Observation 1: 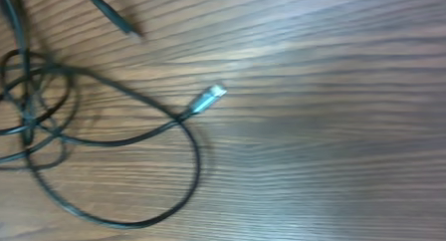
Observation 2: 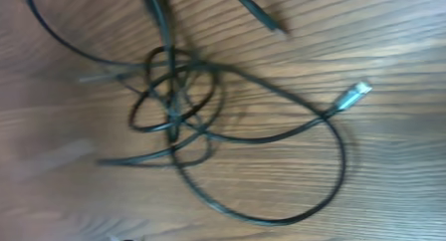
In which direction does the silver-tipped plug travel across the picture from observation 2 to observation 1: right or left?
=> Left
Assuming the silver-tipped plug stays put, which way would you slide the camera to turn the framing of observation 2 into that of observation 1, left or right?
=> Right
